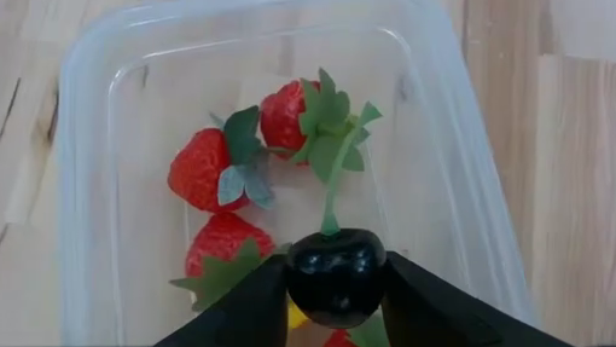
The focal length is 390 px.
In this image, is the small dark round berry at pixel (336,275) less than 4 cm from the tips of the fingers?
Yes
